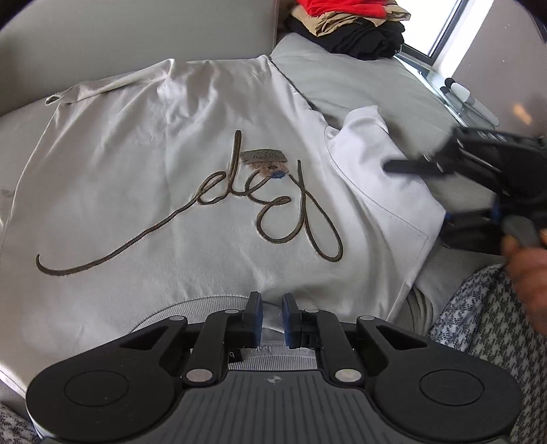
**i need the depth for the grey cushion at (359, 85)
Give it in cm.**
Around 32.4 centimeters.

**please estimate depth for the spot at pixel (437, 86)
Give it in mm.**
Around 607 millimeters.

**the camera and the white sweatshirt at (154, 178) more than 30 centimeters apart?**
Nope.

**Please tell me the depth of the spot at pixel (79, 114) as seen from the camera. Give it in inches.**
Around 9.9 inches.

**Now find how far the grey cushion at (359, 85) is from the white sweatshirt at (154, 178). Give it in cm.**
Around 32.3 centimeters.

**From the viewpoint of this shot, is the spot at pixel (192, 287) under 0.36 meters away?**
Yep.

